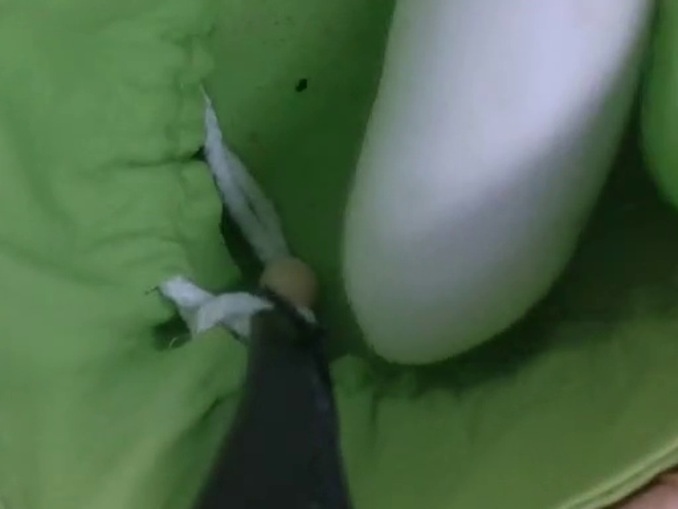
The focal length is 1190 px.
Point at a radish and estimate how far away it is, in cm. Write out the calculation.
Pixel: (502, 82)
Endpoints: (384, 57), (628, 114)
Apparent span = √((628 − 384)² + (114 − 57)²) = 251 px
Physical span ≈ 5.1 cm
Distance from the camera = focal length × physical span ÷ apparent span = 1190 × 5.1 ÷ 251 = 24.2 cm
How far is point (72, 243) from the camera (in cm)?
25.4
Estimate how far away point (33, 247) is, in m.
0.247
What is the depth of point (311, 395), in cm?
9.8
